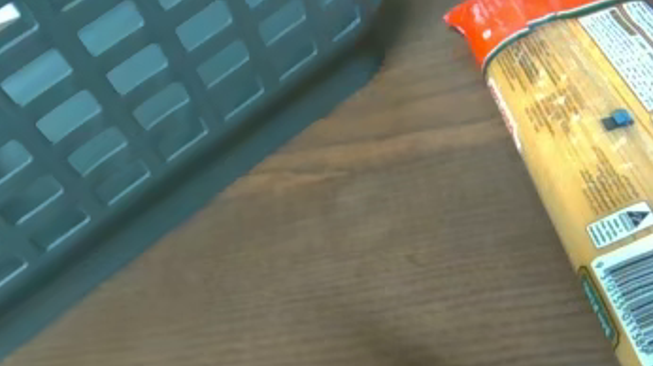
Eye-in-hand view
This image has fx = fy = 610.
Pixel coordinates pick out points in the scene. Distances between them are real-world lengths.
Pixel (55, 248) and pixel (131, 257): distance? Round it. In the real scene, pixel (55, 248) and pixel (131, 257) are separated by 4 centimeters, point to point.
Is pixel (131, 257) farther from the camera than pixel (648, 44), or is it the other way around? In terms of distance to the camera, between pixel (131, 257) and pixel (648, 44) the larger belongs to pixel (131, 257).
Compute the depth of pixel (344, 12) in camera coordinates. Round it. The camera sees pixel (344, 12) at a depth of 33 centimeters.
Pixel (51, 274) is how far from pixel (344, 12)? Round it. Pixel (344, 12) and pixel (51, 274) are 20 centimeters apart.
